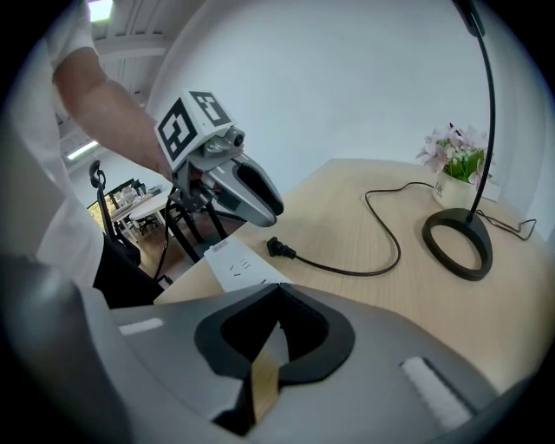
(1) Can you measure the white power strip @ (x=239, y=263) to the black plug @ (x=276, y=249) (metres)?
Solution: 0.06
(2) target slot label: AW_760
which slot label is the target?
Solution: AW_760
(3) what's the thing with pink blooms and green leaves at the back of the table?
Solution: It's a bunch of flowers in a white pot.
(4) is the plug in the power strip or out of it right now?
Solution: It's out, lying on the table beside the strip.
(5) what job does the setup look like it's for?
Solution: Plugging a cord into a power strip
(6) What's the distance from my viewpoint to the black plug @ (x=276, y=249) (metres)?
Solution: 0.19
